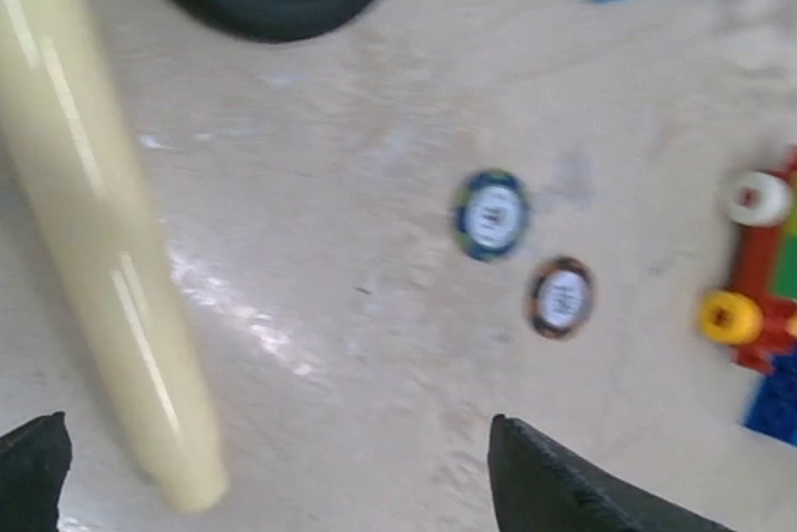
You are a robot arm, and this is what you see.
So how far away from us is the round discs at (491, 212) in this picture?

31.7 centimeters

What is the current distance between the fingertips and the toy bricks at (787, 291)?

33.8 centimeters

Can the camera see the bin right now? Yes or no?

no

